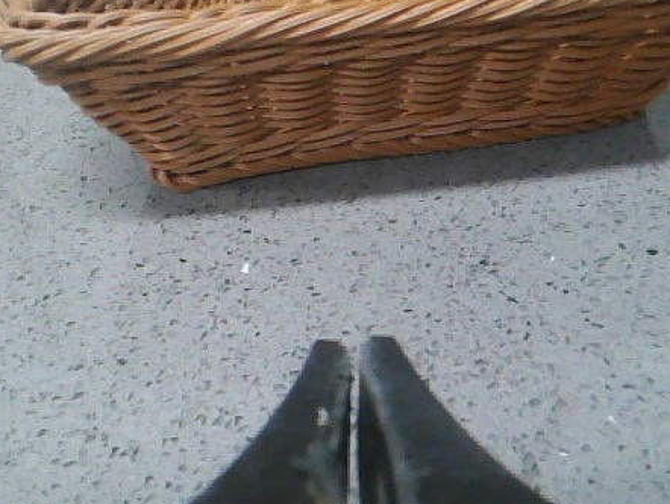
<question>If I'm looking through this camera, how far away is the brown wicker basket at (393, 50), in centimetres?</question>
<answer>The brown wicker basket at (393, 50) appears at a camera distance of 20.5 cm.</answer>
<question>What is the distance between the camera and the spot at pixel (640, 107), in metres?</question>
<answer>Looking through the camera, the spot at pixel (640, 107) is about 0.249 m away.</answer>
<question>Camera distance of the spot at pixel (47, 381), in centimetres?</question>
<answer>The range from the camera to the spot at pixel (47, 381) is 19.4 cm.</answer>
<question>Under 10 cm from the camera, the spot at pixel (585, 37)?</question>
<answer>No</answer>
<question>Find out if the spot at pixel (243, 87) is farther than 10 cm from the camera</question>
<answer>Yes</answer>
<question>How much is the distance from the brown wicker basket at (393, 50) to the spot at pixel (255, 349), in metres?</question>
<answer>The estimated distance from the spot at pixel (255, 349) to the brown wicker basket at (393, 50) is 0.089 m.</answer>
